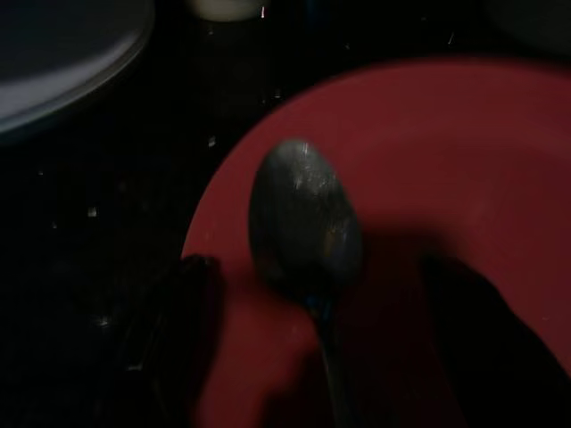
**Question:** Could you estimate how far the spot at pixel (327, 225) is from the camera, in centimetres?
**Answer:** About 12.2 centimetres

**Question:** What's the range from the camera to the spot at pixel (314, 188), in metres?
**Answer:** About 0.125 metres

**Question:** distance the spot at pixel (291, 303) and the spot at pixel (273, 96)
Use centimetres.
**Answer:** About 13.4 centimetres

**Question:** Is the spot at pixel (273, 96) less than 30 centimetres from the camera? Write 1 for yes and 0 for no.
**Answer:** 1

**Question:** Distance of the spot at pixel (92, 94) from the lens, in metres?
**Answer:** About 0.201 metres

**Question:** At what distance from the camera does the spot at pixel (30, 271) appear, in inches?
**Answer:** About 5.5 inches

